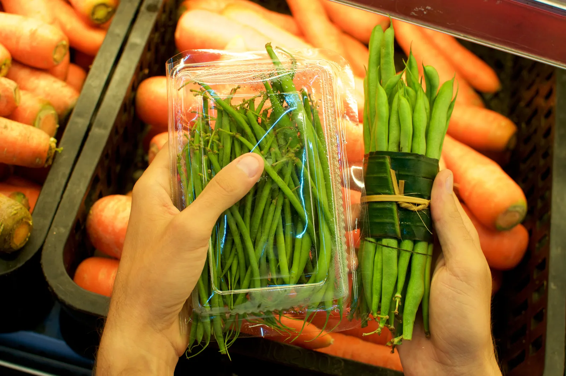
sensor-to-banana leaf wrap at pixel 384,185 distance (cm):
38.1
lens-to-carrot with dirt at pixel 485,186 distance (cm):
49.4
sensor-to-green bean at pixel 373,70 distance (cm):
40.9
measured depth of the point at 139,109 (cm):
55.6
foreground pick, the bundle of green beans at pixel 390,148 vs the orange carrot at pixel 214,34:
bundle of green beans
